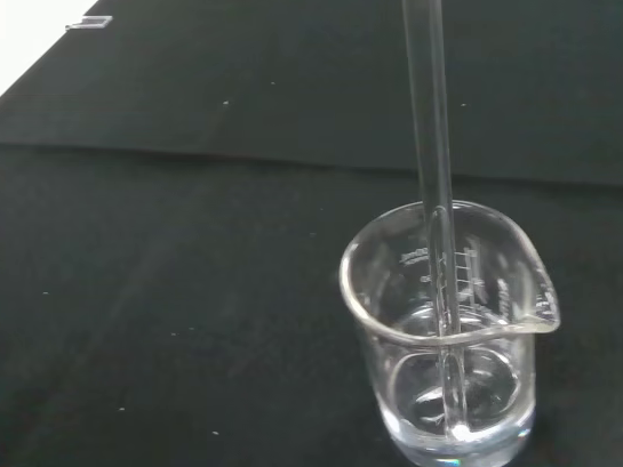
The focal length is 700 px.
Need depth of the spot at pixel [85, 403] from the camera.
about 35.7 centimeters
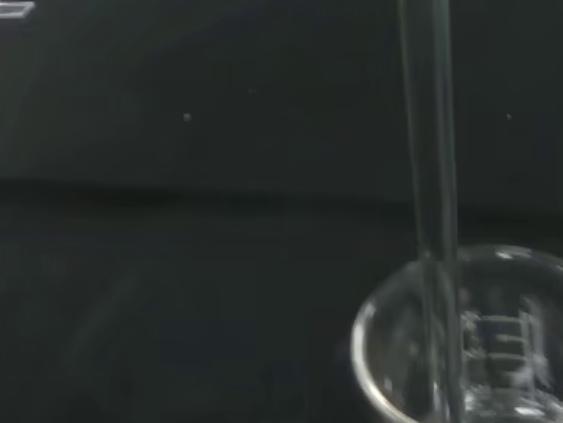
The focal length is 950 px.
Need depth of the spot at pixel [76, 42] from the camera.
about 63.5 centimeters
